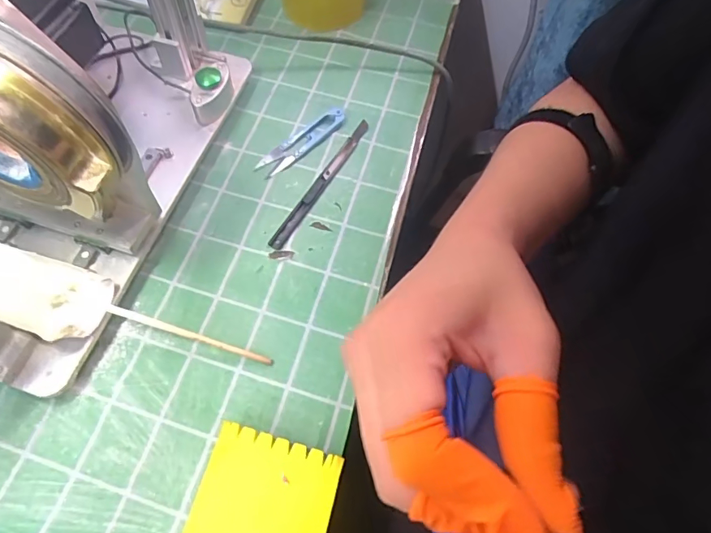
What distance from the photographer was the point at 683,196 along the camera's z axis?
24.4 cm

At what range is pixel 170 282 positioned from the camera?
365 mm

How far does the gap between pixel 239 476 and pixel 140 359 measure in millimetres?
119

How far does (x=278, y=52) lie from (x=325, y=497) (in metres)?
0.43

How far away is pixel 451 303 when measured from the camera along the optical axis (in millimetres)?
183

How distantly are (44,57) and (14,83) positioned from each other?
0.062 feet

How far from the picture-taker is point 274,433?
322 millimetres

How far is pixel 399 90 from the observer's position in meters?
0.47

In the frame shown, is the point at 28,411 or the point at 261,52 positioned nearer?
the point at 28,411

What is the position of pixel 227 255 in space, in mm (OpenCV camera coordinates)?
(-108, -9, 379)

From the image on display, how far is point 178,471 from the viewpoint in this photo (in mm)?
310

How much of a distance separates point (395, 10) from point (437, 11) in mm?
52

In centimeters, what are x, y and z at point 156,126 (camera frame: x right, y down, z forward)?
(-18.5, -12.9, 40.7)

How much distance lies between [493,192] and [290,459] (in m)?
0.21

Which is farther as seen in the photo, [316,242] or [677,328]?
[316,242]

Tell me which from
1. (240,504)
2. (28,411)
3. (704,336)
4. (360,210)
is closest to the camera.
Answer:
(704,336)

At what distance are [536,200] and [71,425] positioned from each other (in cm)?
34.3

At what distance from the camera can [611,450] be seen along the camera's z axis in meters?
0.27

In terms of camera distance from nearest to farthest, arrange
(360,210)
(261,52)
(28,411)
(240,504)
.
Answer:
(240,504), (28,411), (360,210), (261,52)

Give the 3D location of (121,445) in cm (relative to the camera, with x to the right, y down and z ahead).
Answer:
(-16.1, 12.2, 31.4)

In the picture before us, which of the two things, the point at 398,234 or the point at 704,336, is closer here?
the point at 704,336

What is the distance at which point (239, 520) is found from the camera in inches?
10.97

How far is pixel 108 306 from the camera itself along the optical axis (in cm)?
32.7
